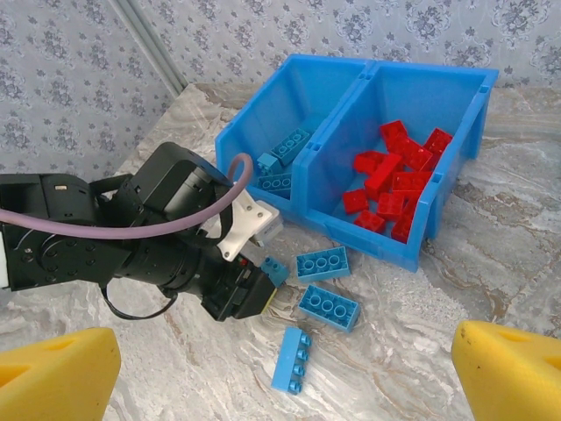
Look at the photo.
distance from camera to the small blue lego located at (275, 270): 44cm
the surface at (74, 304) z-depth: 55cm
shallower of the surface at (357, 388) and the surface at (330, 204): The surface at (357, 388)
